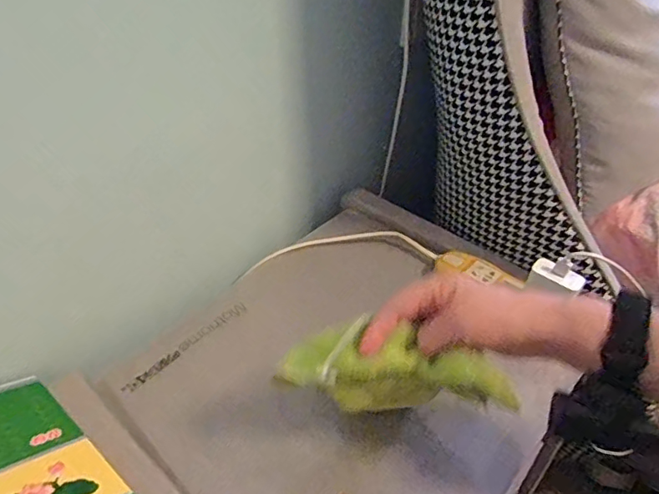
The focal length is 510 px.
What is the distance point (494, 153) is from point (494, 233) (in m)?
0.116

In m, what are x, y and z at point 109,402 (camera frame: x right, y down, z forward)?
(-0.216, 0.153, 0.506)

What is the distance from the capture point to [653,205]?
646mm

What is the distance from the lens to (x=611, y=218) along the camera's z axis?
0.669 metres

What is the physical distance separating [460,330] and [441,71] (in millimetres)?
320

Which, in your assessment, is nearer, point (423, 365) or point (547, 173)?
point (423, 365)

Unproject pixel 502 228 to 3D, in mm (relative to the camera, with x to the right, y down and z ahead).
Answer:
(210, -23, 619)

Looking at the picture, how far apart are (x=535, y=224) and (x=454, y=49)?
212 mm

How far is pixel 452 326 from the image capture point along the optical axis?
38.0 centimetres

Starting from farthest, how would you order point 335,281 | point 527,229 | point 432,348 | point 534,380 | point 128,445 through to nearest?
point 335,281, point 527,229, point 534,380, point 128,445, point 432,348

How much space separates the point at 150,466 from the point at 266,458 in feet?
0.328

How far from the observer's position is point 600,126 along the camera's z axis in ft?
1.936

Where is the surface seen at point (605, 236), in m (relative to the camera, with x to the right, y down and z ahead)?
(0.367, -0.014, 0.675)

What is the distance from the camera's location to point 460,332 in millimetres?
377

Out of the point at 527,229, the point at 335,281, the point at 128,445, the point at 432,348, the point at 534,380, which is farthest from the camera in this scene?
the point at 335,281

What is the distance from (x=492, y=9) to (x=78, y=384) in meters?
0.540

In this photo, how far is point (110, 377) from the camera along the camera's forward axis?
1.769 feet

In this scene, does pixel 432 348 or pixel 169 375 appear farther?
pixel 169 375

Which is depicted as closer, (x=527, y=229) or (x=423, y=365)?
(x=423, y=365)

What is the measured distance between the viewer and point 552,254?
1.897ft

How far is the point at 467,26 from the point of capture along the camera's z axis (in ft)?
1.643

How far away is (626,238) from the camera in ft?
2.170

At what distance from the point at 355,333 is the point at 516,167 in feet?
0.934
